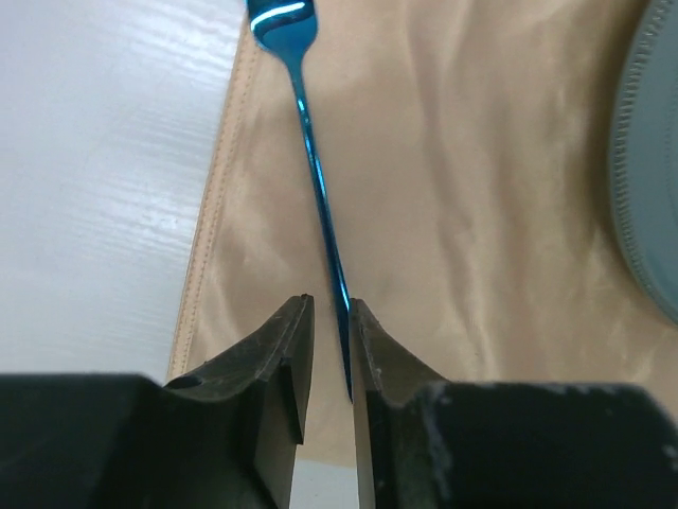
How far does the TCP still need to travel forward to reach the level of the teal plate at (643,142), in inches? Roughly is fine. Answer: I'd say 2 inches.
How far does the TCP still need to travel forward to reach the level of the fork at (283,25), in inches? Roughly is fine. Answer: I'd say 3 inches.
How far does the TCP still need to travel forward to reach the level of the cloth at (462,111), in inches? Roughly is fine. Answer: I'd say 3 inches.
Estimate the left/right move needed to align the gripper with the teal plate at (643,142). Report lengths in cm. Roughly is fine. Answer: 12 centimetres right to line up with the teal plate at (643,142).
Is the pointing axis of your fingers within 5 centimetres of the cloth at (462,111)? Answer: Nope
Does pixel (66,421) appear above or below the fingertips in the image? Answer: In the image, pixel (66,421) is below the fingertips.
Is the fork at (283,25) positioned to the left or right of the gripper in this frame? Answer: It's left for the fork at (283,25).
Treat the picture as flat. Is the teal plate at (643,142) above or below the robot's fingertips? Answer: In the picture, the teal plate at (643,142) is above the robot's fingertips.
